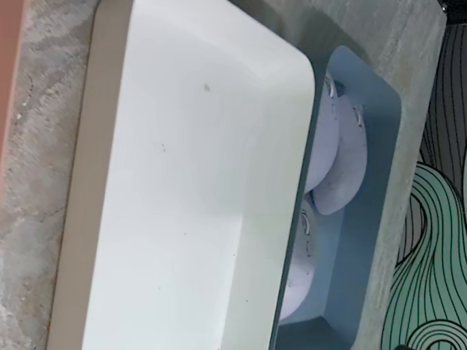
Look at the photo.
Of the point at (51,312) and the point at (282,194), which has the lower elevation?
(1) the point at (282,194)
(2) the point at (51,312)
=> 2
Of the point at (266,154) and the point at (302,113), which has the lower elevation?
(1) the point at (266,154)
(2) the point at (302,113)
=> 1
